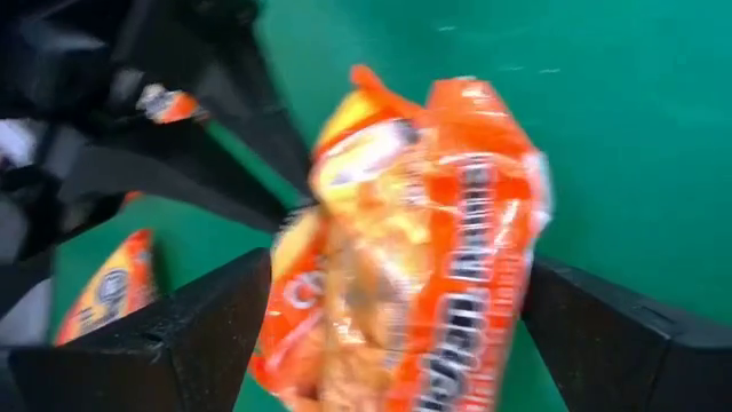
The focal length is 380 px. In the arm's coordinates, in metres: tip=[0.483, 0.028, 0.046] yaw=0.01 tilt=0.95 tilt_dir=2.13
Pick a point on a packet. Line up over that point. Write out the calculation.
Packet: at (413, 239)
Spot straight below the gripper: (400, 268)
Gap right in the image ≈ 0.009 m
Gap up in the image ≈ 0.005 m
Image right, in the arm's axes = (cos(yaw), sin(yaw)) = (cos(0.01), sin(0.01)) = (1.000, 0.010)
Image up, in the arm's axes = (-sin(yaw), cos(yaw)) = (-0.010, 1.000)
Move = gap right · image right + gap up · image up = 0.009 · (1.000, 0.010) + 0.005 · (-0.010, 1.000) = (0.009, 0.005) m
Target = tip + move = (0.483, 0.028) + (0.009, 0.005) = (0.492, 0.033) m
Distance to move = √(0.009² + 0.005²) = 0.010 m
Lined up before the move (within 0.02 m)? 0.010 < 0.02, so yes
